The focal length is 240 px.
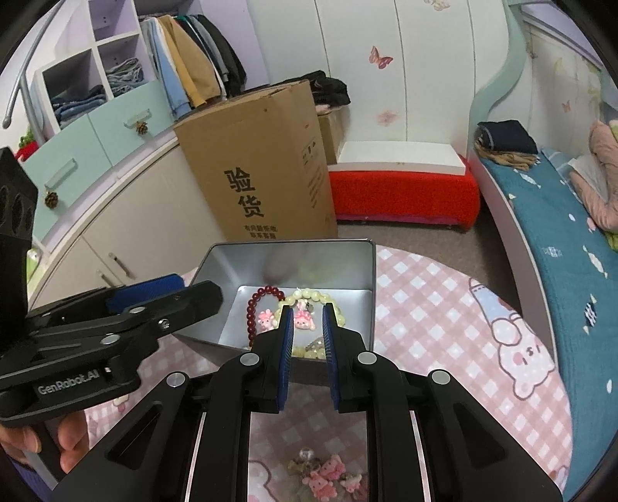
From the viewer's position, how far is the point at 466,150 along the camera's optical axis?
107.4 cm

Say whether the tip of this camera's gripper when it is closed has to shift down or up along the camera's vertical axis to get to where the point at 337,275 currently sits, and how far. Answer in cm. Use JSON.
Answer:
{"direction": "up", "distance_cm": 2.0}

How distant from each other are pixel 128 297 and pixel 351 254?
0.167 meters

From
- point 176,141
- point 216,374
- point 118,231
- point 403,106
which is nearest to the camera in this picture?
point 216,374

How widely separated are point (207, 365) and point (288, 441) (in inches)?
4.17

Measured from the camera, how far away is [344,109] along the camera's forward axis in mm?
1148

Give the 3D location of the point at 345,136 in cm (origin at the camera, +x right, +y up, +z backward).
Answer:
(24.1, 71.6, -127.3)

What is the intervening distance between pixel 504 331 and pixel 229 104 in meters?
0.838

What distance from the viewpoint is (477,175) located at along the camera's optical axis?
959 millimetres

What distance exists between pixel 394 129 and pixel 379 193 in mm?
443

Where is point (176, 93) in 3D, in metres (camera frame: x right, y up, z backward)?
(-0.523, 0.668, -0.698)

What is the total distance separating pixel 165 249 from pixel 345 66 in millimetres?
1234

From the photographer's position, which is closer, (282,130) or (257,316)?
(257,316)

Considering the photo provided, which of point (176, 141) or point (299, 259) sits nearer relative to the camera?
point (299, 259)

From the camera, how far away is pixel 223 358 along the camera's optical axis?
0.163m

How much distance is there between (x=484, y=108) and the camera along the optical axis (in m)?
0.817

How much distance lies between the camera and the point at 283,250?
0.198 m

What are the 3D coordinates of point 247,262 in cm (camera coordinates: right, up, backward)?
(-5.3, -0.4, -22.0)

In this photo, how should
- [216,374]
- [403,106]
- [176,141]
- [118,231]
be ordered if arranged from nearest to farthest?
[216,374], [118,231], [176,141], [403,106]

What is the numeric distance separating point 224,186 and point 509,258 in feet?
3.728

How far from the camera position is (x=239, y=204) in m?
0.905

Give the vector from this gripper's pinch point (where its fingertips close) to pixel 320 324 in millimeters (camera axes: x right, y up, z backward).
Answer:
(12, -24, -77)

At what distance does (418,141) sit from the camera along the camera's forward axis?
115.6 cm

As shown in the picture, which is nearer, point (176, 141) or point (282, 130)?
point (282, 130)

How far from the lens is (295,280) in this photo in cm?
22.9

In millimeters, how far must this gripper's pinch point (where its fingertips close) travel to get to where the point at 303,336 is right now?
80

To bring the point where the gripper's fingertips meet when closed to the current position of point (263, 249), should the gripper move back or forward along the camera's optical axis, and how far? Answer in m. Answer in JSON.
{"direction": "forward", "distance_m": 0.073}
